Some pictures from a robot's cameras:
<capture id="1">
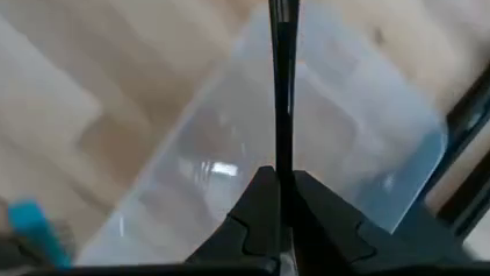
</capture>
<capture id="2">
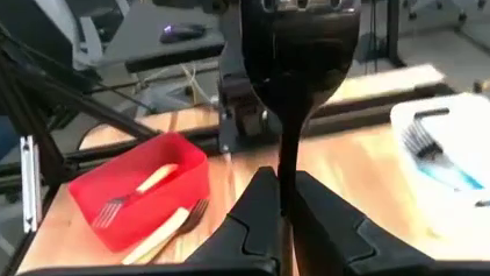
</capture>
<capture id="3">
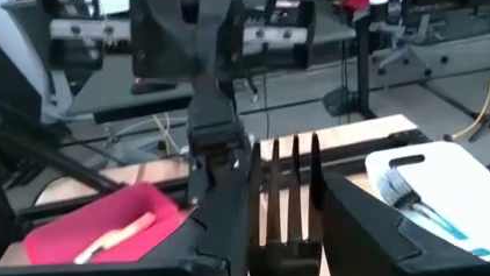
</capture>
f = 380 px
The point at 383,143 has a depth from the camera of 70.4 centimetres.
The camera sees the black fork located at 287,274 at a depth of 9.7 centimetres.
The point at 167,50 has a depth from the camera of 21.6 centimetres.
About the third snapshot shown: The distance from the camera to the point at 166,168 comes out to 76.8 centimetres.
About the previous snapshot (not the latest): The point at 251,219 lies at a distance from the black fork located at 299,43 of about 4.4 centimetres.
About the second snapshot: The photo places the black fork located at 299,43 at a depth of 9.1 centimetres.
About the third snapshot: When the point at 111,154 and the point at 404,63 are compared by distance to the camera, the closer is the point at 111,154.
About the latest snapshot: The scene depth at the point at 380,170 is 54.4 centimetres.
